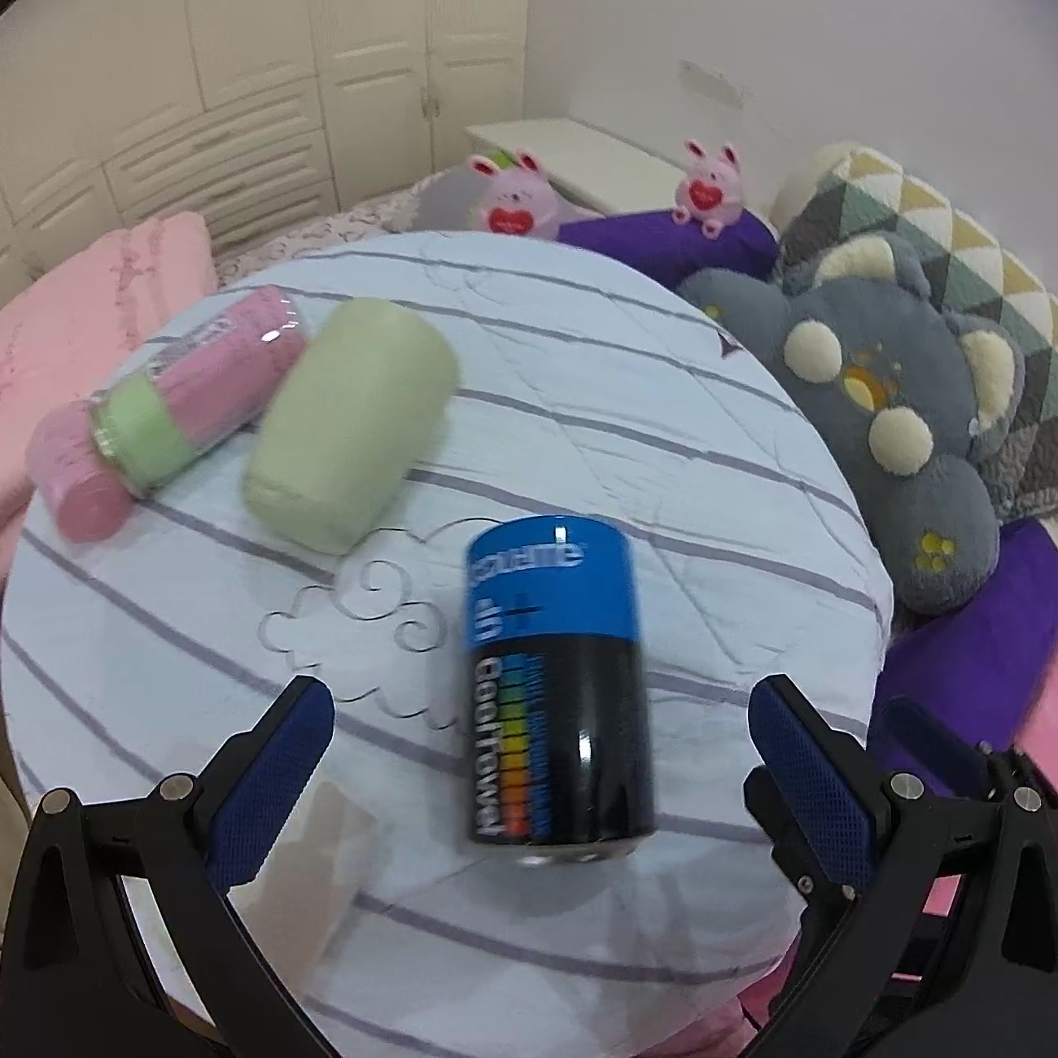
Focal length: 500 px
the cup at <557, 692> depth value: 14 centimetres
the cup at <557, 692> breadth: 6 centimetres
